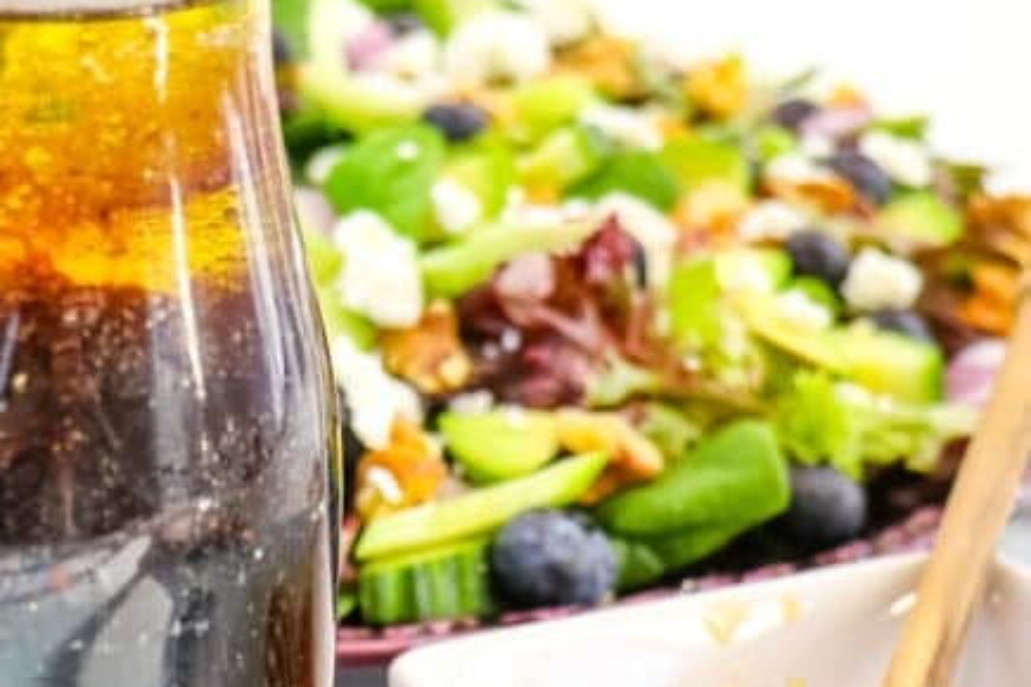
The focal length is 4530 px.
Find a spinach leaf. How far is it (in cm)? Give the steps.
Pixel: (705, 493)
Opposite edges: (617, 538), (783, 453)
Size in the image = sqrt((783 - 617)^2 + (538 - 453)^2) = 186 px
Actual size: about 2.6 cm
Depth = focal length * actual size / size in the image = 4530 * 2.6 / 186 = 63.3 cm
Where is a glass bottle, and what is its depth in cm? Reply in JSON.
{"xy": [36, 434], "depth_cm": 45.4}
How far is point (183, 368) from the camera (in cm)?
45.7
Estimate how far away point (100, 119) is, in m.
0.448
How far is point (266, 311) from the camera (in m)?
0.467
